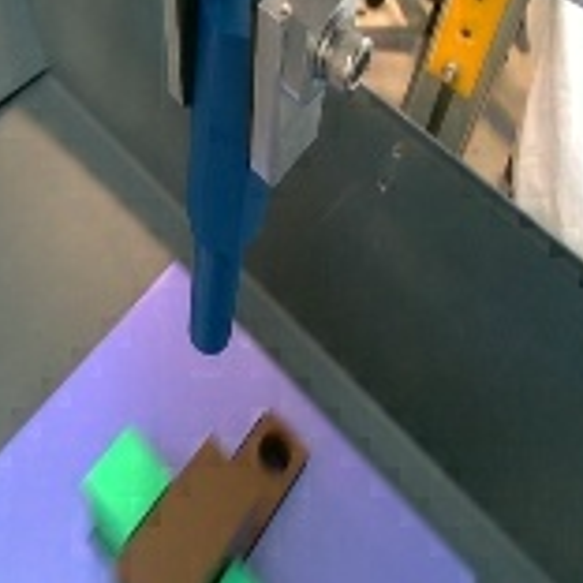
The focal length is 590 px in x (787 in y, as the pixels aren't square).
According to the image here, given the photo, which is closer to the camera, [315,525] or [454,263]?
[315,525]

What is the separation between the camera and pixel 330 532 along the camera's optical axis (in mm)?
339

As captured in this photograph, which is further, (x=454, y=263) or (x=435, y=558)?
(x=454, y=263)

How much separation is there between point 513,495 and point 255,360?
0.178 metres

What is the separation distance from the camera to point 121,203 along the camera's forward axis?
47.3 cm

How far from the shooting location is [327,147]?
39.0 centimetres

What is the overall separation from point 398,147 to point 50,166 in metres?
0.294

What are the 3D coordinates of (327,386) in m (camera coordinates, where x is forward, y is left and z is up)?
(0.437, -0.024, -0.051)

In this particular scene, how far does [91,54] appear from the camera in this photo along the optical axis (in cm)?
48.2

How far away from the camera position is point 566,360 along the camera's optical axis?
1.165ft

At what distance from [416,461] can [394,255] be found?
11.2 centimetres

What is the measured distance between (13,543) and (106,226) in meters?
0.213

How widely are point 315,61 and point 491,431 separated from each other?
32.4 centimetres

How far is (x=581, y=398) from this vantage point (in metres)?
0.358

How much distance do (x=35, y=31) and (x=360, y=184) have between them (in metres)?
0.337

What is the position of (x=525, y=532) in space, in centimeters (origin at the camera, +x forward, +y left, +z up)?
(40.8, -14.8, -11.5)

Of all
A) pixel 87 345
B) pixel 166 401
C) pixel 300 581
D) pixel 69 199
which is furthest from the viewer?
pixel 69 199

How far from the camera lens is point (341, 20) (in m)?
0.113

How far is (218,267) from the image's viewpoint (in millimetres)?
183

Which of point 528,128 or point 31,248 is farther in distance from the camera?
point 31,248

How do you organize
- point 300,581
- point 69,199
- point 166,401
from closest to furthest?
point 300,581, point 166,401, point 69,199

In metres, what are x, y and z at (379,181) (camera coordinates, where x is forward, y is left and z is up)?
(0.379, -0.055, 0.053)

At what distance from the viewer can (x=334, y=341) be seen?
44.2cm
